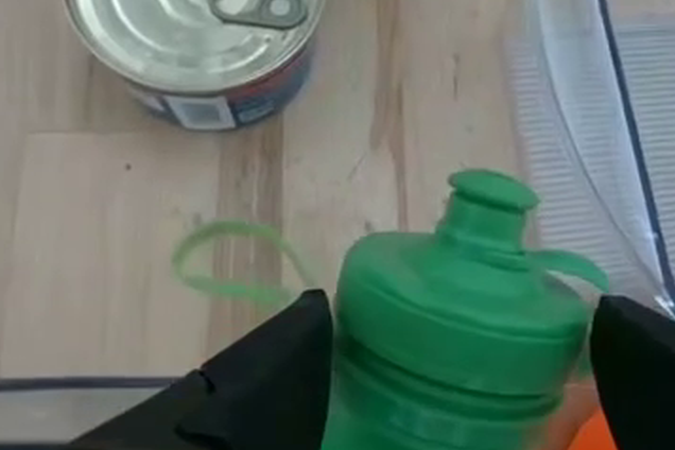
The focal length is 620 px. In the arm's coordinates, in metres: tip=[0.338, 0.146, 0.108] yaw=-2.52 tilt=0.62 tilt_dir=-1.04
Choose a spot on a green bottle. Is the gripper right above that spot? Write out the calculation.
Green bottle: pixel (458, 379)
Where the gripper would land: (459, 318)
Offset right in the image: about -0.001 m
Offset up in the image: about -0.010 m
Image right, in the arm's axes = (cos(yaw), sin(yaw)) = (cos(-2.52), sin(-2.52)) = (-0.813, -0.582)
Image up, in the arm's axes = (-sin(yaw), cos(yaw)) = (0.582, -0.813)
Move = offset right * image right + offset up * image up = -0.001 * (-0.813, -0.582) + (-0.010) * (0.582, -0.813) = (-0.005, 0.009) m
New position = tip + move = (0.338, 0.146) + (-0.005, 0.009) = (0.333, 0.155) m
Length of the move = sqrt((-0.005)^2 + 0.009^2) = 0.010 m
Lined up (within 0.02 m)? 0.010 < 0.02, so yes
